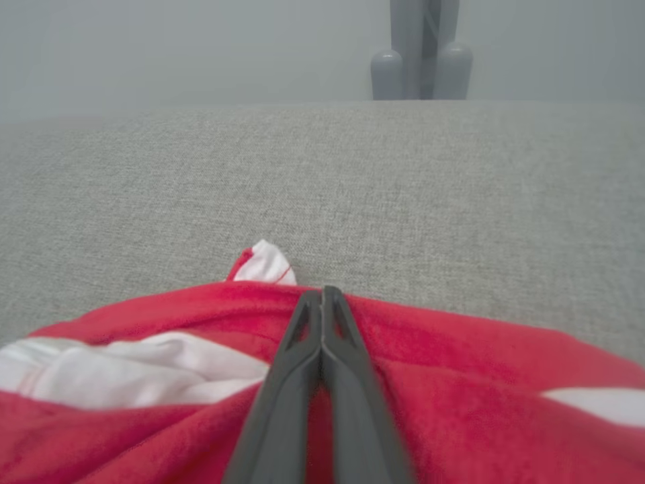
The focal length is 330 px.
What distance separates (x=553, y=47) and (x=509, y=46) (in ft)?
0.138

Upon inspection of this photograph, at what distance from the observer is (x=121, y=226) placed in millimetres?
162

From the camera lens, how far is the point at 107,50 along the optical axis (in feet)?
1.505

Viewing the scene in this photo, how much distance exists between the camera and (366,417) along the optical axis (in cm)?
6.1

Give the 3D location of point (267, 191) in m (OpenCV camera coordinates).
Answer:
(-0.028, -0.025, 0.166)

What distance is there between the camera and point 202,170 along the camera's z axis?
18.3 cm

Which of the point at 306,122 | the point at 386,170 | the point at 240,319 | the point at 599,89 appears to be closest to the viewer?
the point at 240,319

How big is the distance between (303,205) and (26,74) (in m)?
0.673

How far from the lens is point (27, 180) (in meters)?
0.201

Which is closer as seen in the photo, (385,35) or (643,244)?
(643,244)

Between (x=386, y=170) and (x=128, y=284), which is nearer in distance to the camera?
(x=128, y=284)

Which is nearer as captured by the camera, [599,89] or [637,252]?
[637,252]

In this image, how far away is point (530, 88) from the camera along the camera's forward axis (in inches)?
14.89

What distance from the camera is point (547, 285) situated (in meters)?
0.119

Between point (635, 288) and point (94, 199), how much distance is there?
0.247 metres

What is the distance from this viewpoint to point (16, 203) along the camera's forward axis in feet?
0.613

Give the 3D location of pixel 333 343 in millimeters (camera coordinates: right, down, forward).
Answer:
(3, 24, 80)

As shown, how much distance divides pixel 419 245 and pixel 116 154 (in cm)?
19.2

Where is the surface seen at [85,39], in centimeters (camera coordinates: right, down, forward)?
(-33.4, -28.6, 45.0)

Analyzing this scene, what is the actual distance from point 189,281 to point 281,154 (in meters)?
0.086

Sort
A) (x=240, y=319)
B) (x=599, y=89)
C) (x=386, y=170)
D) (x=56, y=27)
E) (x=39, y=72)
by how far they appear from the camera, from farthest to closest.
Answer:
1. (x=39, y=72)
2. (x=56, y=27)
3. (x=599, y=89)
4. (x=386, y=170)
5. (x=240, y=319)

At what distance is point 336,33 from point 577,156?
31.0cm

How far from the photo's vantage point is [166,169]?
18.7 cm
